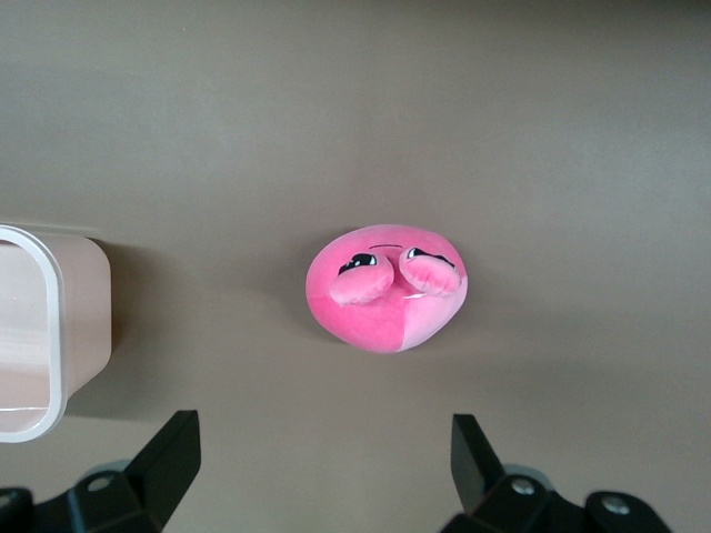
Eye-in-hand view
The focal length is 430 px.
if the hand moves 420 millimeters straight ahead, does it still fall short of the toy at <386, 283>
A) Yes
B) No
B
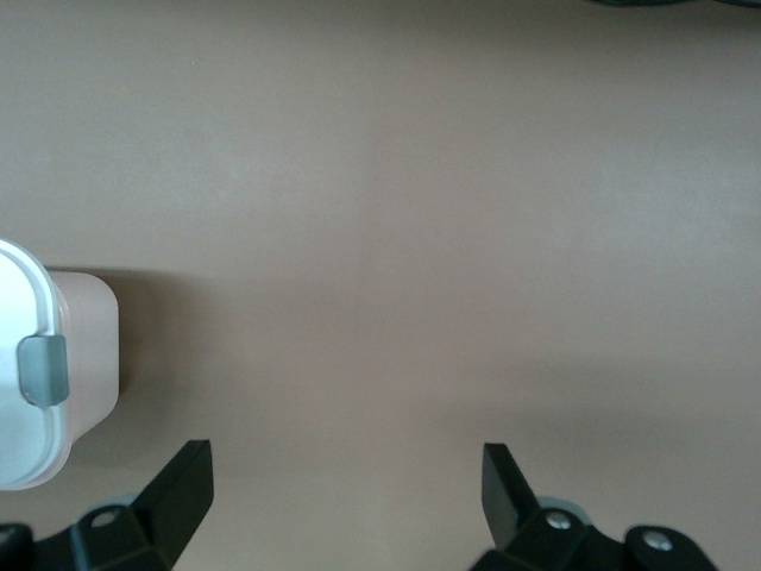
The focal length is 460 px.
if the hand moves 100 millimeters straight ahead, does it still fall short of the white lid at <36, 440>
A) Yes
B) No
A
